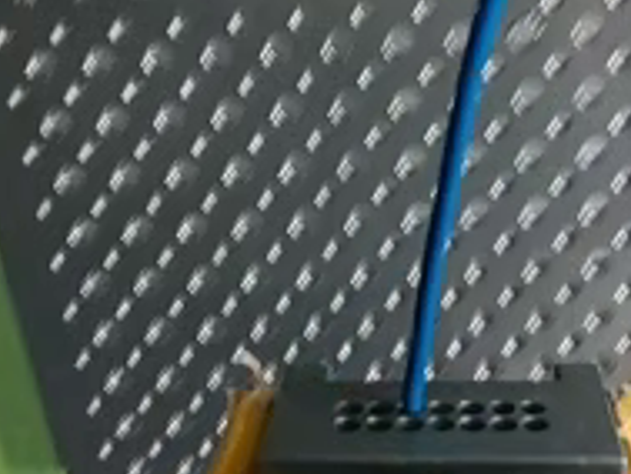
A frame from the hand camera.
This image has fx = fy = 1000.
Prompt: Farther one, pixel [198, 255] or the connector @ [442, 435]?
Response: pixel [198, 255]

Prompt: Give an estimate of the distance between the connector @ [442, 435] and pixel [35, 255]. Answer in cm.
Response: 28.6cm

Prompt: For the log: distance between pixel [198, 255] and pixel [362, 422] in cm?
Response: 25.0cm

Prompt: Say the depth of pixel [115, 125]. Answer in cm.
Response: 35.1cm

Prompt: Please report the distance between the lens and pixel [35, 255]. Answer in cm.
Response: 37.5cm

